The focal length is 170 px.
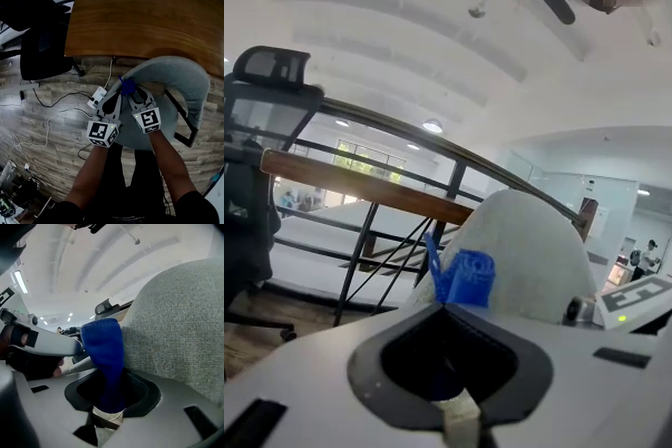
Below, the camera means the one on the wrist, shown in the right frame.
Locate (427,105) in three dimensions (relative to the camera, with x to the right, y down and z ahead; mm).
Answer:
(-580, -3544, 4362)

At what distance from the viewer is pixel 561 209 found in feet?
4.187

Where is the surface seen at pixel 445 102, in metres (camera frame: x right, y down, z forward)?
(-0.045, -3.448, 4.126)

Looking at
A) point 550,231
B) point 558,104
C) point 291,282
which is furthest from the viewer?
point 558,104

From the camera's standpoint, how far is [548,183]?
157.27 inches

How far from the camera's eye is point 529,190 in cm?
109.4

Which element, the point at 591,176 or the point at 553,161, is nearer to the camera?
the point at 591,176

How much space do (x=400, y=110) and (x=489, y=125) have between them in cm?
306.6

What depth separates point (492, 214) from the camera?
0.198 metres

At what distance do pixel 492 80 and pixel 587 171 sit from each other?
289.9 centimetres

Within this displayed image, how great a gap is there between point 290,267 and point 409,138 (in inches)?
36.97

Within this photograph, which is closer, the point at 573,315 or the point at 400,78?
the point at 573,315

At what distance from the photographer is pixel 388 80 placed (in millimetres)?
3500

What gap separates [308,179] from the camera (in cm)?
15.0

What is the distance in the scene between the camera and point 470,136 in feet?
14.457

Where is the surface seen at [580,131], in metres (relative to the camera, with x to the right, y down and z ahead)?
(1.707, -1.183, 1.693)

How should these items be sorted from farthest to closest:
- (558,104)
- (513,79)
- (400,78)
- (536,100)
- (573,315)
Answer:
(400,78)
(513,79)
(536,100)
(558,104)
(573,315)

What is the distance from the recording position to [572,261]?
27.1 cm

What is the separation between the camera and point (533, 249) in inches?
9.41

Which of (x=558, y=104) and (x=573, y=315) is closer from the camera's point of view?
(x=573, y=315)

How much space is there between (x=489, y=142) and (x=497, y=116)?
0.660 meters

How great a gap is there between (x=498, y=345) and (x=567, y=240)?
0.957ft

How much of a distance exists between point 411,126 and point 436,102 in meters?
4.600
